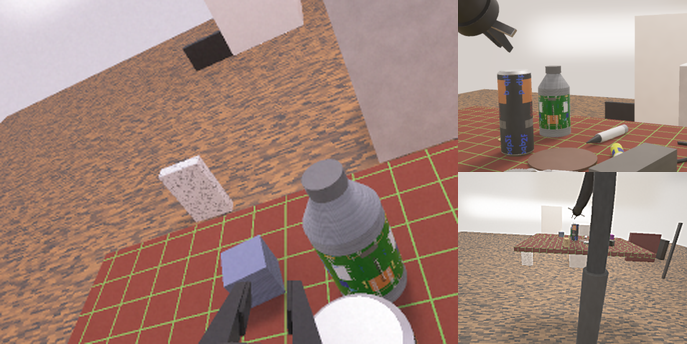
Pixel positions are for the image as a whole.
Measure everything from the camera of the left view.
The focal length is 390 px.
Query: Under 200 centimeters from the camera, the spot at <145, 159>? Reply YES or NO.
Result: NO
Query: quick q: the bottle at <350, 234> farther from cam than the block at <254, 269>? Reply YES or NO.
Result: NO
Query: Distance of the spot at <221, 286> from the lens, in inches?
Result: 16.4 inches
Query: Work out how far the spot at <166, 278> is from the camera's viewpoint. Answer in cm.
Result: 47.4 centimeters
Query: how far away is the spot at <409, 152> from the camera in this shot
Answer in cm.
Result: 146.1 centimeters
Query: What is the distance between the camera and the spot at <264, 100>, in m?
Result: 2.449 meters
